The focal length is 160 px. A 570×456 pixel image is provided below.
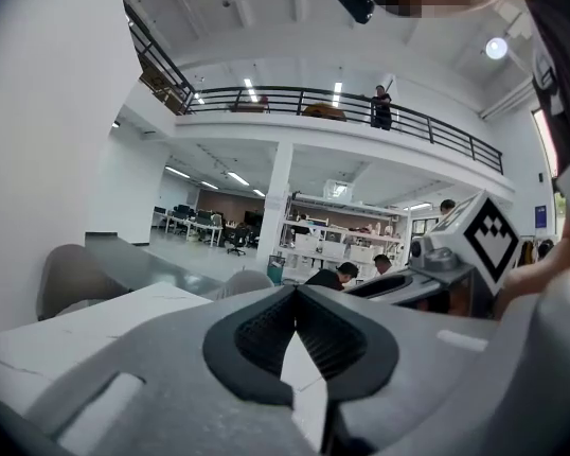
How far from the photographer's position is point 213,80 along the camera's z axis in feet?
14.636

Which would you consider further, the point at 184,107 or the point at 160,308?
the point at 184,107

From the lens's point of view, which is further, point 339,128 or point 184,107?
point 184,107

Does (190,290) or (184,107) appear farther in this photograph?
(184,107)

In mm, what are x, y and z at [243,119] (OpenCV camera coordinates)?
(-726, -1779, 2274)

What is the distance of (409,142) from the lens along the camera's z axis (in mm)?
1927

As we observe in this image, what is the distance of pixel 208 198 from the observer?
5962 millimetres

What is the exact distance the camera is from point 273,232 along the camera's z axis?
2.284m

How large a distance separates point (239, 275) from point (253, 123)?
95.05 inches

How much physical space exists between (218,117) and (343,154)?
2.263 metres

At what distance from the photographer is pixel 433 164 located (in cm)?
195.1

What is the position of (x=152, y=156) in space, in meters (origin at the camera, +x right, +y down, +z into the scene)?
(-3.612, -1.799, 3.393)

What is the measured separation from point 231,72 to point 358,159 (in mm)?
5864

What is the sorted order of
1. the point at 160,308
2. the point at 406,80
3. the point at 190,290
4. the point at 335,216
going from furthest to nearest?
the point at 335,216, the point at 406,80, the point at 190,290, the point at 160,308

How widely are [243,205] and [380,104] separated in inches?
201.22

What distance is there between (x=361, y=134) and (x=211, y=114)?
2.640 meters

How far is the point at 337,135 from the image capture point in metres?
2.152

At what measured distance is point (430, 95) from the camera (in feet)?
7.344

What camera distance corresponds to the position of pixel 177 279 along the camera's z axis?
7.072 feet

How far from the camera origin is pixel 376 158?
83.83 inches

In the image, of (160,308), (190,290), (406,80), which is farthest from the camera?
(406,80)

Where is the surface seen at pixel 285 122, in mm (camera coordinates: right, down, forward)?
(-13, -1634, 2176)

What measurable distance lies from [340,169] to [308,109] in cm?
156.0
